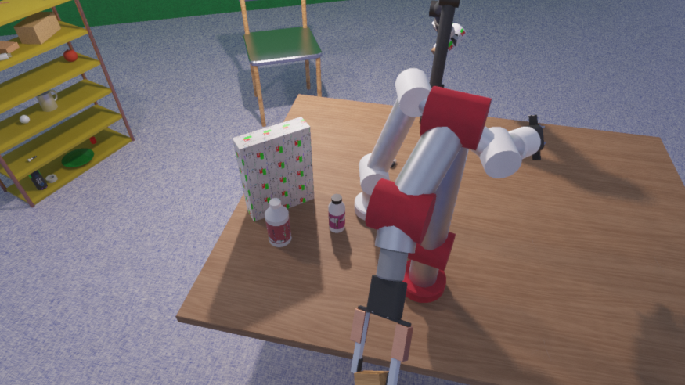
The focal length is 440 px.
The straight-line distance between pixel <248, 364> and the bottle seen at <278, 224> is eighty-two centimetres.
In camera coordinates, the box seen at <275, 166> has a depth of one hundred twenty-four centimetres.
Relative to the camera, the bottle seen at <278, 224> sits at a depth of one hundred twenty centimetres.
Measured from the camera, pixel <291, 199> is one hundred thirty-five centimetres away.
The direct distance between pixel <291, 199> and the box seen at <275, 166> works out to fifteen centimetres.
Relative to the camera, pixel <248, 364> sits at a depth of one hundred seventy-three centimetres.
